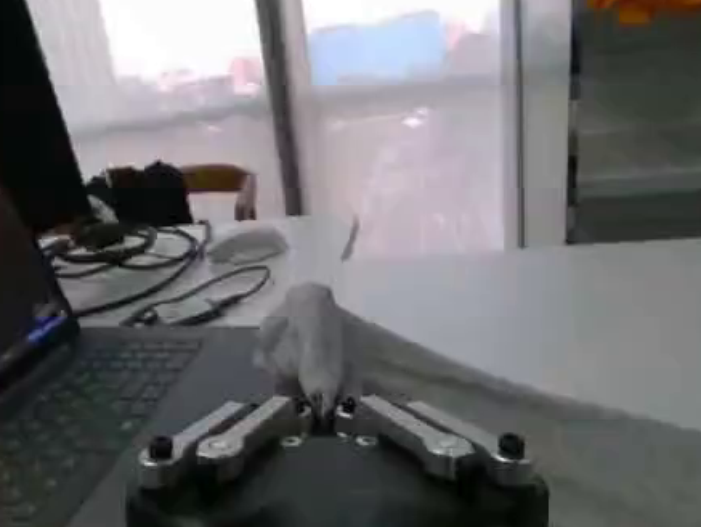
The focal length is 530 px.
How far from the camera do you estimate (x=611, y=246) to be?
586 mm

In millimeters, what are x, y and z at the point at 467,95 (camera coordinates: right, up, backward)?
(347, 507, -1643)

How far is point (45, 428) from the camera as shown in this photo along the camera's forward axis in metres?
0.346

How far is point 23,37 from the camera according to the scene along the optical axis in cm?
54.5

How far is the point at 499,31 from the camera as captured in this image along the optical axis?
1.566 m

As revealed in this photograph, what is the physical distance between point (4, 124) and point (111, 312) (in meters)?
0.233

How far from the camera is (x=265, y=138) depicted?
180.2 cm

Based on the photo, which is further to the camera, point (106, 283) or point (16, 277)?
point (106, 283)

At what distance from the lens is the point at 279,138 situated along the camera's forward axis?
1761 mm

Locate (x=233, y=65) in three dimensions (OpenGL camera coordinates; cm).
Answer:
(-39.5, 66.5, -173.3)

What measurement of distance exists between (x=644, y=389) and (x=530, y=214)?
1204 millimetres

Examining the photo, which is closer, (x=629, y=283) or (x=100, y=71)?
(x=629, y=283)

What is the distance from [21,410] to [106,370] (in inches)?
2.69

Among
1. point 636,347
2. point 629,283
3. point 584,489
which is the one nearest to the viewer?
point 584,489

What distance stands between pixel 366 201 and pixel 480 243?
15.58 inches

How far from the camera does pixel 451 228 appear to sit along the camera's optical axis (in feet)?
5.879

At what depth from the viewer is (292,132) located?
69.50 inches

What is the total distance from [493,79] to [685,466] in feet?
4.887

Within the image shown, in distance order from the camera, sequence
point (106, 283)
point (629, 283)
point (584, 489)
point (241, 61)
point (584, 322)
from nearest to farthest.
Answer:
1. point (584, 489)
2. point (584, 322)
3. point (629, 283)
4. point (106, 283)
5. point (241, 61)

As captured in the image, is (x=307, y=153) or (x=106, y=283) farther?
(x=307, y=153)

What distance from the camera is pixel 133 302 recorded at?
0.575m

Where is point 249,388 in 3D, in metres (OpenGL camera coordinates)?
(-0.074, -0.089, -0.377)

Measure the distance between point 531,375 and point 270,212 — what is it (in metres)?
1.586
